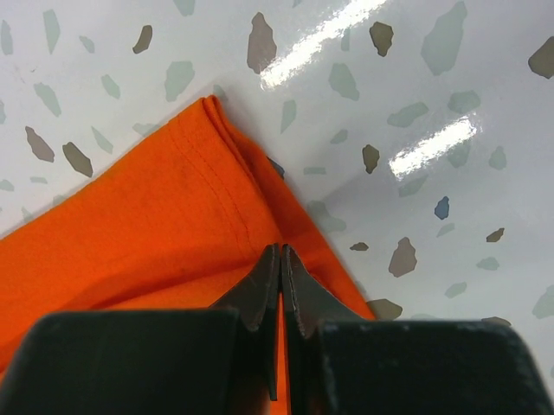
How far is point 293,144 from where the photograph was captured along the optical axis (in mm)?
157

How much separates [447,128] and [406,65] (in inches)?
1.25

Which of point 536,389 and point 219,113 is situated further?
point 219,113

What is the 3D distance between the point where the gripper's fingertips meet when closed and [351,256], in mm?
44

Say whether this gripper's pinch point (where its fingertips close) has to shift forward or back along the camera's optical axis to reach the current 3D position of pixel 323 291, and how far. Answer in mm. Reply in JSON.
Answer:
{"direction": "back", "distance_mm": 56}

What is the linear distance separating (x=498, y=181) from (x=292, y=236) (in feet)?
0.315

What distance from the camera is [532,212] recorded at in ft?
0.491

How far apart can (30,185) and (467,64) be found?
0.230 metres

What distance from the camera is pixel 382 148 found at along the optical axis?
15.1cm

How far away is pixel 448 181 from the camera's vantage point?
15.1 cm

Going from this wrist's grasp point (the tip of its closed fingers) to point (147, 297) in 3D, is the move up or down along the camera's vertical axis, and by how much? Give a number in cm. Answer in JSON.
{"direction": "down", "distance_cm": 3.2}

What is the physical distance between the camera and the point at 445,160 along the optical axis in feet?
0.485

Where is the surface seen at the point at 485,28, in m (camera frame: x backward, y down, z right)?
(-0.126, -0.070, 0.076)

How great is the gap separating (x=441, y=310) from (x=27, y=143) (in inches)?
9.44

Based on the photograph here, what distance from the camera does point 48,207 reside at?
7.81 inches

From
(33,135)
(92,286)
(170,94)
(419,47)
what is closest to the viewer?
(419,47)

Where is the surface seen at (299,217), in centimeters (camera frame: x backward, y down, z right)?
(-16.7, 0.2, 0.7)

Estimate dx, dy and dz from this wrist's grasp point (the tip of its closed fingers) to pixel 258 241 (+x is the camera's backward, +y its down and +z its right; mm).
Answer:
(-27, -3, -12)

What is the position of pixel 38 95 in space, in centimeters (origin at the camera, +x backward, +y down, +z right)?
(-17.0, -5.9, -12.4)

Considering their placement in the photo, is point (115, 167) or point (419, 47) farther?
point (115, 167)

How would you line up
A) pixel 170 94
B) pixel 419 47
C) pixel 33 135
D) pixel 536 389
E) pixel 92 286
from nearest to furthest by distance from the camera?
pixel 536 389 → pixel 419 47 → pixel 170 94 → pixel 33 135 → pixel 92 286

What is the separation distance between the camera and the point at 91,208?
185 mm

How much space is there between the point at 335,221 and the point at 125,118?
11.6 cm

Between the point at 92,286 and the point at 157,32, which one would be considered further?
the point at 92,286

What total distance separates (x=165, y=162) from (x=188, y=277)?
67mm

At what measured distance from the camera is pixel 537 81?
130 mm

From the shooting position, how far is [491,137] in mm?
141
